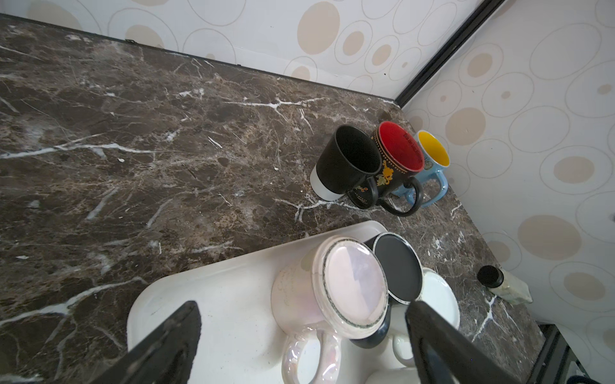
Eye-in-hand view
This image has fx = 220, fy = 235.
The camera depth at the point at (190, 160) is 30.8 cm.
Of the pearly pink mug at pixel (332, 289) and the small bottle at pixel (502, 282), nearest the camera position is the pearly pink mug.
Straight-line distance, the pearly pink mug at pixel (332, 289) to the point at (119, 14): 51.1 cm.
Along the camera's viewing axis, the point at (119, 14) is 35.3 cm out.
In this photo, of the point at (276, 95) and the point at (376, 221), the one closer to the camera is the point at (376, 221).
